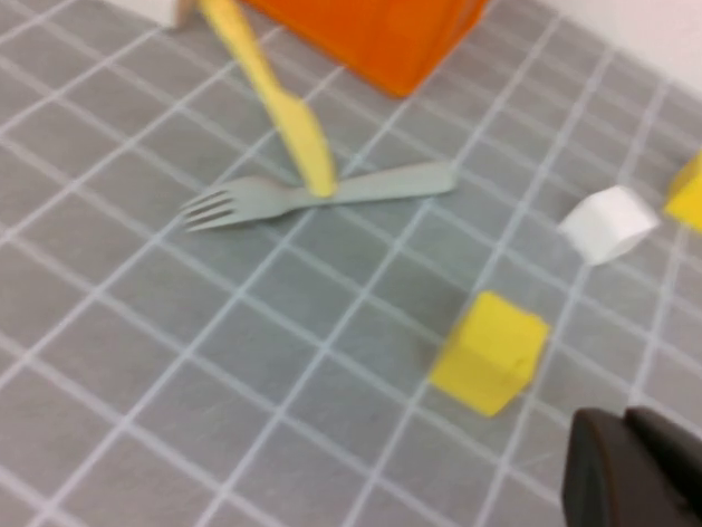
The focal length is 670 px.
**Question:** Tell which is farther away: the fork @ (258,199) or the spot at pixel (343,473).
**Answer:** The fork @ (258,199)

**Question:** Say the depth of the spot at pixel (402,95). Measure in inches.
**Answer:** 16.5 in

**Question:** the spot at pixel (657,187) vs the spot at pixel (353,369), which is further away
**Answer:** The spot at pixel (657,187)

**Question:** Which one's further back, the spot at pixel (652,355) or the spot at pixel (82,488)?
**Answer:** The spot at pixel (652,355)

